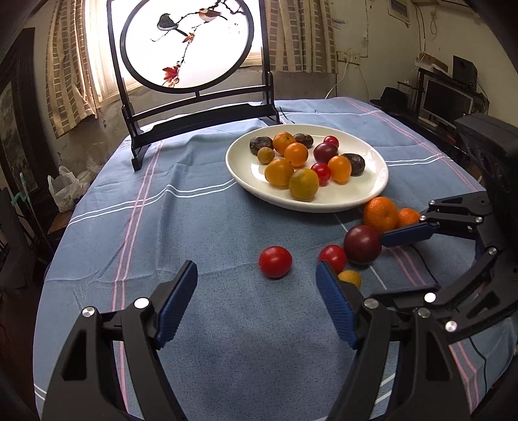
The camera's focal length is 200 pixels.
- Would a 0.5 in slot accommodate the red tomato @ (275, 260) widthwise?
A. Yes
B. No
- B
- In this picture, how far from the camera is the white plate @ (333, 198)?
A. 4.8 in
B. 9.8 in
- B
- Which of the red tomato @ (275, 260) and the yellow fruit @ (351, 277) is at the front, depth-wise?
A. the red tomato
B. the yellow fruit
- B
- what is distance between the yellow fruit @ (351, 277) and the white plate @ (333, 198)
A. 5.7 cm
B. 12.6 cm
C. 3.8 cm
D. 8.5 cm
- B
